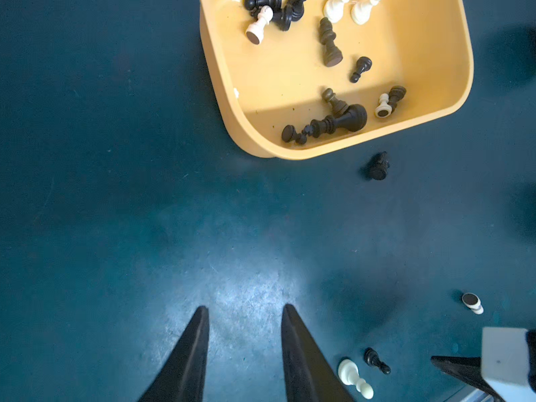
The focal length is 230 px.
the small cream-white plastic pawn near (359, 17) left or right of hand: Right
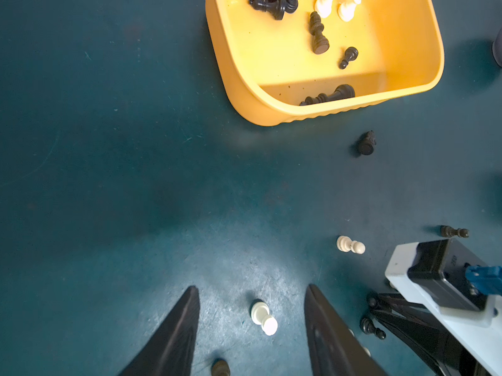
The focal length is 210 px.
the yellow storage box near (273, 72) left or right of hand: Right
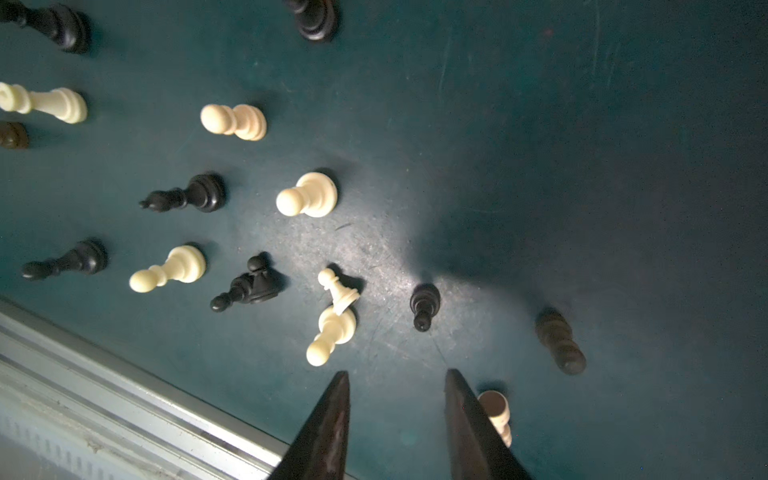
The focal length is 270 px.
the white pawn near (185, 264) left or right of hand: Left
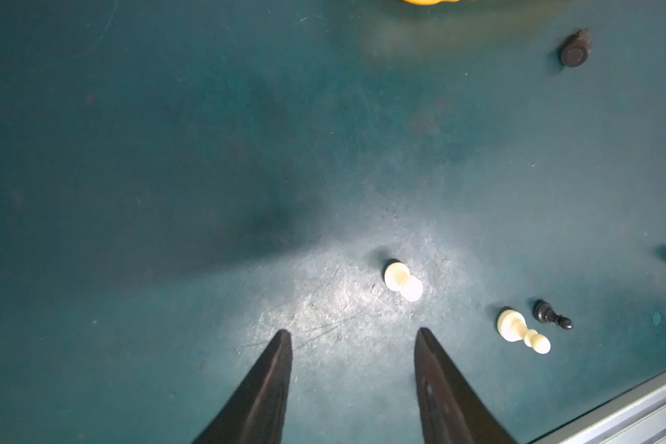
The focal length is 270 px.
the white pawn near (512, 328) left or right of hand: Right
